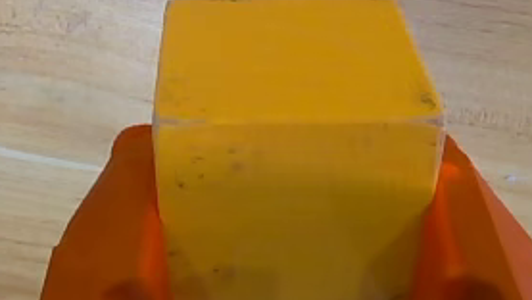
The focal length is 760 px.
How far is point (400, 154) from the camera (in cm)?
11.4
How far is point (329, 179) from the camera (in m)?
0.115
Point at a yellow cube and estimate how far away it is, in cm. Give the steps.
Location: (296, 120)
Edge pixels: (154, 153), (442, 153)
Span in pixels = 442 - 154 = 288 px
True span ~ 4.4 cm
Depth = focal length * true span / span in pixels = 760 * 4.4 / 288 = 11.6 cm
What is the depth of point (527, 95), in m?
0.243
